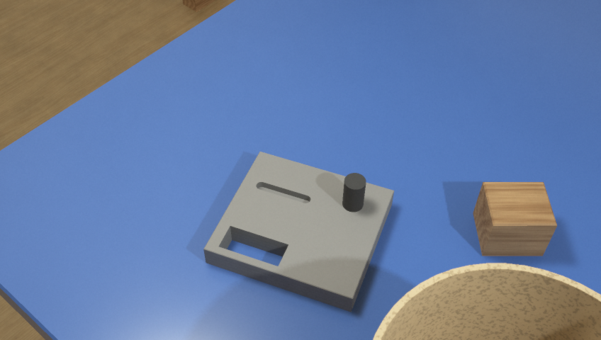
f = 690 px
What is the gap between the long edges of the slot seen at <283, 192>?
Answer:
0.3in
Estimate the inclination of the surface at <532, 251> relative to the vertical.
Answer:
0 degrees
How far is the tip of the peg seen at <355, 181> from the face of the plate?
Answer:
1.1in
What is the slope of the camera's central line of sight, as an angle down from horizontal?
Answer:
49 degrees
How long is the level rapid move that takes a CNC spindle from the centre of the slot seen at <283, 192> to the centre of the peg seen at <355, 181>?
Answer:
2.2in
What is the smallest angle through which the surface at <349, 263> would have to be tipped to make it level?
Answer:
0 degrees
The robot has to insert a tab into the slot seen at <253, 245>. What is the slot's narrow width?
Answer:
0.8in
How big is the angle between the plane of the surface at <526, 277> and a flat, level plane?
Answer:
90 degrees
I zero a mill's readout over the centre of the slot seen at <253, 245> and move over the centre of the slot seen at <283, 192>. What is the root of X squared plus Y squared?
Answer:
2.2in
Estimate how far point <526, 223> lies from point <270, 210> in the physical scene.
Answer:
7.6in
